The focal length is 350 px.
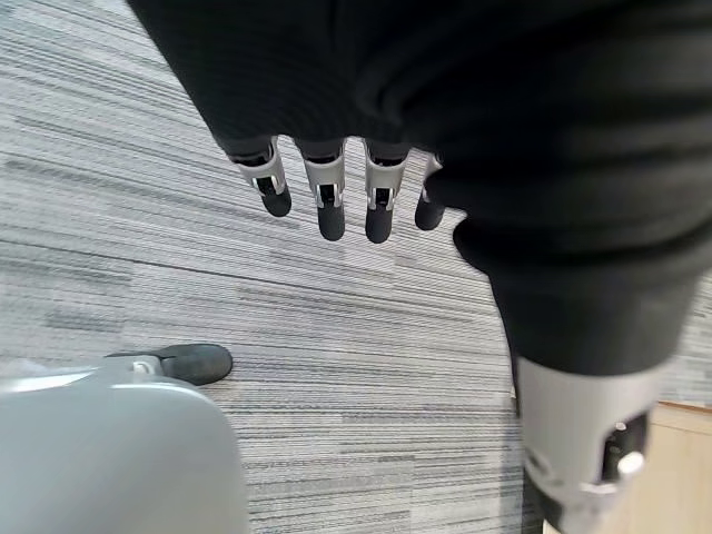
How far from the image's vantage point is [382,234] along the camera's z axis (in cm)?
19.5

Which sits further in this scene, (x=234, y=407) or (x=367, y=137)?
(x=234, y=407)

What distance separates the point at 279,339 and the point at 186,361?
0.137 meters

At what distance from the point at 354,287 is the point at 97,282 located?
0.373 metres

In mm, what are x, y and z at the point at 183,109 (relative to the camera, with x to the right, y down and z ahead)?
(-272, -270, 523)

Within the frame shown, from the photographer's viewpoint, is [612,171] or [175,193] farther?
[175,193]

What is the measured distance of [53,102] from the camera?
1.523 feet

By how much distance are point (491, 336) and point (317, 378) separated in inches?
15.42

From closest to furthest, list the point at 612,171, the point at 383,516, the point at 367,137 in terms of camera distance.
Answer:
1. the point at 612,171
2. the point at 367,137
3. the point at 383,516

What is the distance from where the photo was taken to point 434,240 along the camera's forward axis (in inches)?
27.35

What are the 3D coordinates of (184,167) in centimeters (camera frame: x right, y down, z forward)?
(-26.8, -18.1, 52.0)

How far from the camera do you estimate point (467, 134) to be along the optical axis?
0.049 m

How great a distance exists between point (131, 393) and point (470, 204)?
0.225m

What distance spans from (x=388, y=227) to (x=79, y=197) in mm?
494

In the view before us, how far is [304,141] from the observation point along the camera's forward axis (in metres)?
0.111

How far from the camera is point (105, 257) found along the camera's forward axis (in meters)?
0.475

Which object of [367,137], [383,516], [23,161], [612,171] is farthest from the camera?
[383,516]

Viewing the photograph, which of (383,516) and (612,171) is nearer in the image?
(612,171)

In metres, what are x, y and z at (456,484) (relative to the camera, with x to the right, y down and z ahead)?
(0.183, 0.385, 0.685)

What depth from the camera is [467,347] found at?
717mm

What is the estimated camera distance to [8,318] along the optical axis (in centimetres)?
42.8

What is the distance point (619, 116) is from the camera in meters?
0.039
